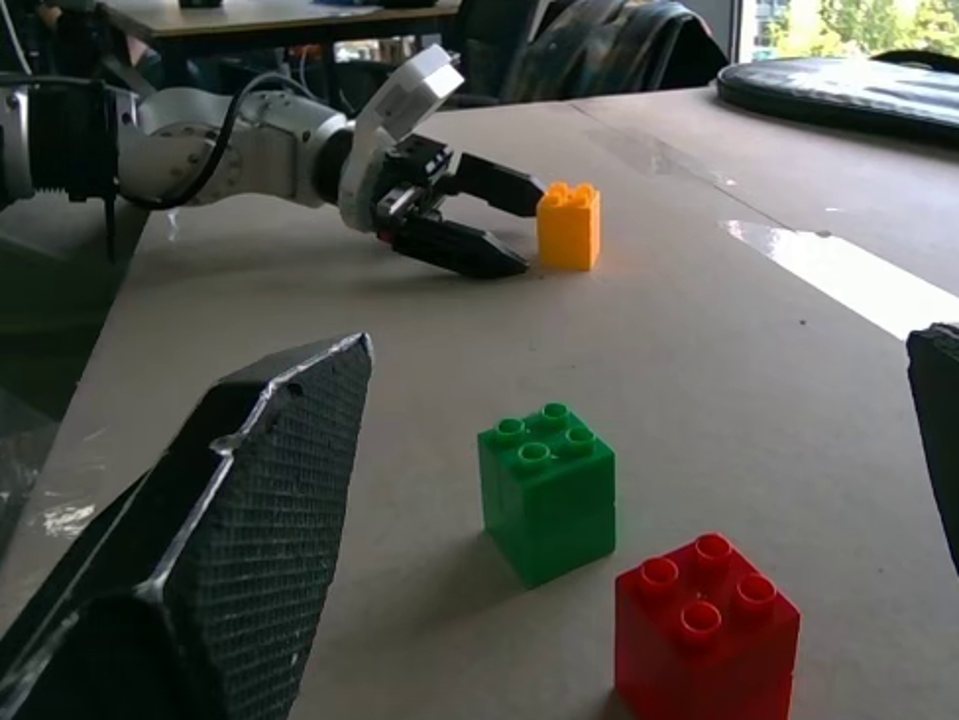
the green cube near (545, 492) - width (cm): 4.1
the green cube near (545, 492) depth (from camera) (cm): 21.5
